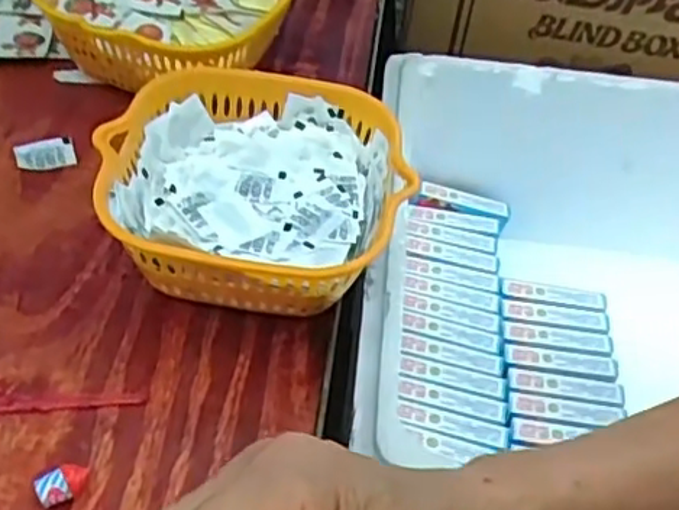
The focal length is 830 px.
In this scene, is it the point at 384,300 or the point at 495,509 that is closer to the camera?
the point at 495,509

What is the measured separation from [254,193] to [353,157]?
63 millimetres

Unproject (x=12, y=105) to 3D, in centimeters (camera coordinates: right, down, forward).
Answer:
(-20.0, -9.2, 50.1)

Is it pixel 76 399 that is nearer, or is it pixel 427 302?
pixel 76 399

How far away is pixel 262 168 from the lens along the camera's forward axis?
0.424 m

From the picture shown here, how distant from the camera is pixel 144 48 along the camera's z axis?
45.4cm

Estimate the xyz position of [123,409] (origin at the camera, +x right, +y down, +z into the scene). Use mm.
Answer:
(-96, 68, 364)

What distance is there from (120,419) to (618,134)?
1.769 ft

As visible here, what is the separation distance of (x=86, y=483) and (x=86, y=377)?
5.5 centimetres

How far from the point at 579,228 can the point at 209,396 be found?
55.2 centimetres

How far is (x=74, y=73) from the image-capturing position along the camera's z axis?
1.689ft

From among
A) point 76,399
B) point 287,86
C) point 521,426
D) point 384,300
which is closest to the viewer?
point 76,399

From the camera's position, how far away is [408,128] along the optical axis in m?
0.746

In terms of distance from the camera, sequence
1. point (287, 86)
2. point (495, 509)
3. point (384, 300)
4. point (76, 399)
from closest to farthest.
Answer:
point (495, 509), point (76, 399), point (287, 86), point (384, 300)

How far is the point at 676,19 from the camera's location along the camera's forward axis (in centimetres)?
70.9

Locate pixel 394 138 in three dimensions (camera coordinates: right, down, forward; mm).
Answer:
(28, -58, 415)

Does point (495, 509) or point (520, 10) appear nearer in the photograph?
point (495, 509)

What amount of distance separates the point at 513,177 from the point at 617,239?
0.134m

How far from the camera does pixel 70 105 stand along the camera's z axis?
50.6cm

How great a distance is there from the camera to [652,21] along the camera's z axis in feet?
2.334

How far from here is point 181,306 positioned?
1.316 ft

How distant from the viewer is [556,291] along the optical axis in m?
0.727

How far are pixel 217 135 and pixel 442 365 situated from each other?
30.7 cm
